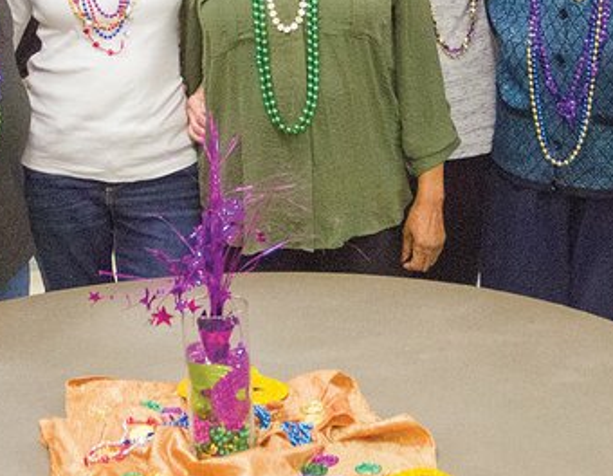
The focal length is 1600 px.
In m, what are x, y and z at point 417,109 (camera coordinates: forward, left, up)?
(2.81, -0.19, 0.23)

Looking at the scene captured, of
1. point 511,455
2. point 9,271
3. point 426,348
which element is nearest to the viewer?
point 511,455

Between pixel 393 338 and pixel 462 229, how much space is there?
0.81 metres

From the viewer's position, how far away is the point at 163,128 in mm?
2863

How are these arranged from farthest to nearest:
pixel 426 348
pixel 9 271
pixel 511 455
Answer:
pixel 9 271, pixel 426 348, pixel 511 455

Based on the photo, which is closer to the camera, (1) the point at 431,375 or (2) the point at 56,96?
(1) the point at 431,375

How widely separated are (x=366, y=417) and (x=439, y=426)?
0.09 m

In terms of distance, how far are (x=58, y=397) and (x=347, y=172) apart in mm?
830

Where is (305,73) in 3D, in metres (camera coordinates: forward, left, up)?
(2.74, 0.00, 0.28)

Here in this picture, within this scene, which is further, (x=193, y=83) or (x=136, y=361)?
(x=193, y=83)

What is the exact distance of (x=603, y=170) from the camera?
286cm

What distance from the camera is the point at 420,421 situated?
206cm

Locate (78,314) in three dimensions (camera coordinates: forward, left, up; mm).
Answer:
(2474, 353, -119)

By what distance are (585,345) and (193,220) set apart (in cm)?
90

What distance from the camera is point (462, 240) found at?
3.12 m

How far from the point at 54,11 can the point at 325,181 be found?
0.57 metres

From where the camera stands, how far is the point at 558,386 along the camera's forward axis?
214 cm

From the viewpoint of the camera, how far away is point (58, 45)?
2.85 meters

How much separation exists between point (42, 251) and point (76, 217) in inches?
4.7

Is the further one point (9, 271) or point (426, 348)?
point (9, 271)

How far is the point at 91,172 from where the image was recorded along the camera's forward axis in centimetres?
285

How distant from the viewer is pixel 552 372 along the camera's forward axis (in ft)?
7.19

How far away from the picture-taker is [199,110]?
2.86m
